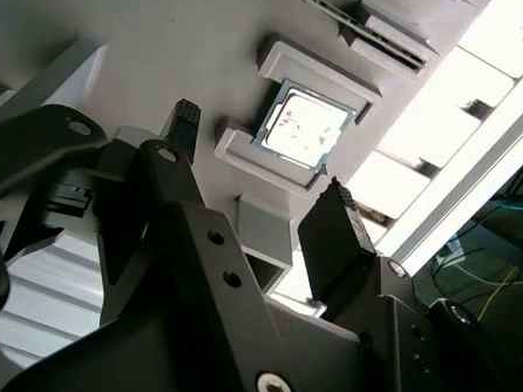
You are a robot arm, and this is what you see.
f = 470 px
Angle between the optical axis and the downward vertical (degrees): 34
